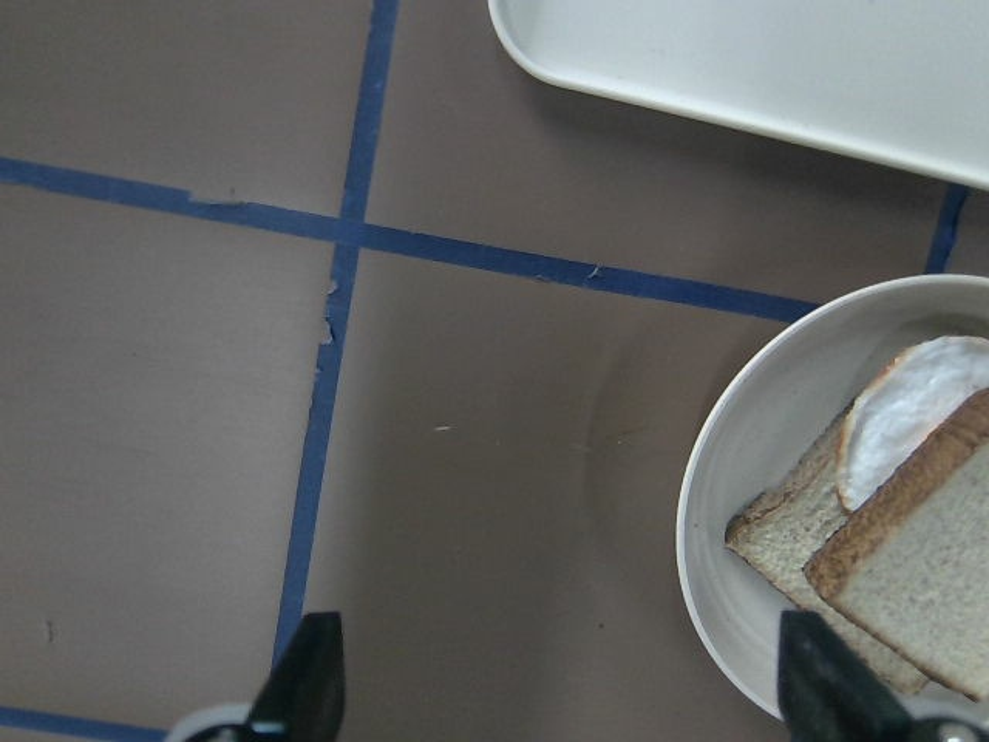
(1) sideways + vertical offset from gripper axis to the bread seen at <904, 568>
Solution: Shift 5.4 inches to the right and 1.1 inches down.
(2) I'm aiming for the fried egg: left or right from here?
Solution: Right, no doubt.
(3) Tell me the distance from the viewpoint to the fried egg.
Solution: I'd say 10.9 inches.
